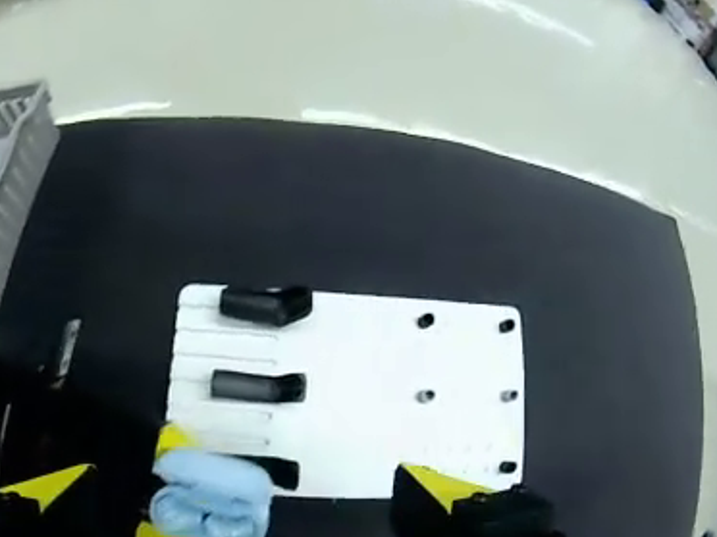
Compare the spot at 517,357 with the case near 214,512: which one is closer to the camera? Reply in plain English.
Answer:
In this photo, of the spot at 517,357 and the case near 214,512, the one closer to the camera is the case near 214,512.
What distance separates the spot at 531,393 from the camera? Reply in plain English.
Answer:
Seen from the camera, the spot at 531,393 lies at a depth of 338 mm.
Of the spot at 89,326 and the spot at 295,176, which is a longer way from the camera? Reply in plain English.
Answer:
Seen from the camera, of the spot at 89,326 and the spot at 295,176 the further one is the spot at 295,176.
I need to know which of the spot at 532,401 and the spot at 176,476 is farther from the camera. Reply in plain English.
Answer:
Ranking the spot at 532,401 and the spot at 176,476 by depth, the farther comes out as the spot at 532,401.
